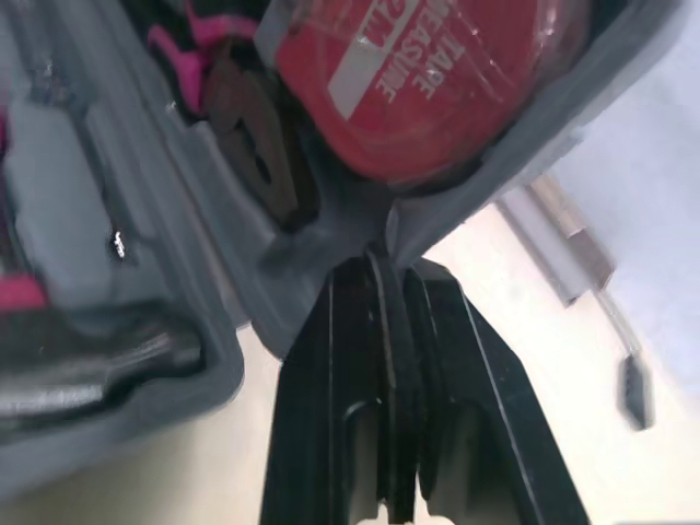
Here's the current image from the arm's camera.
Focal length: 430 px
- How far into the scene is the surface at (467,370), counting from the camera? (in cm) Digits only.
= 6.0
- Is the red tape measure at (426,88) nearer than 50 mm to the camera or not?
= No.
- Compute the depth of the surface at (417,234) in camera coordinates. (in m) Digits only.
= 0.078
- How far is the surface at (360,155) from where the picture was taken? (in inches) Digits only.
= 3.4
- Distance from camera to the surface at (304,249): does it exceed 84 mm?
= Yes.
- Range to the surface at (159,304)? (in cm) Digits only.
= 12.2
